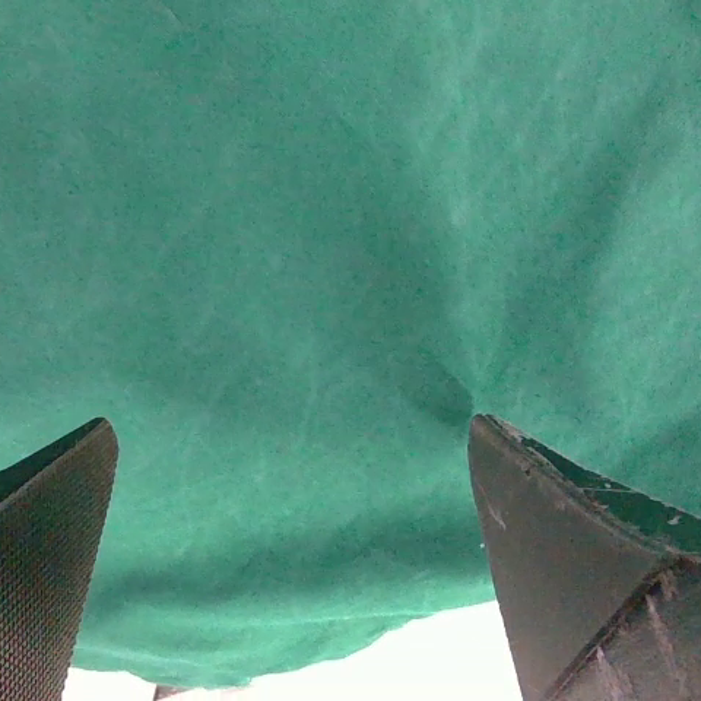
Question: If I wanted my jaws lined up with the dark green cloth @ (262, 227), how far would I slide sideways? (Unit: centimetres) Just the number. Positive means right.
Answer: -0.6

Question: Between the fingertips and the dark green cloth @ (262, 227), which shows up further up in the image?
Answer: the dark green cloth @ (262, 227)

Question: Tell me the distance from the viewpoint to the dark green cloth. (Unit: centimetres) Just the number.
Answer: 12.7

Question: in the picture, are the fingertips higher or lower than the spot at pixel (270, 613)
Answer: higher

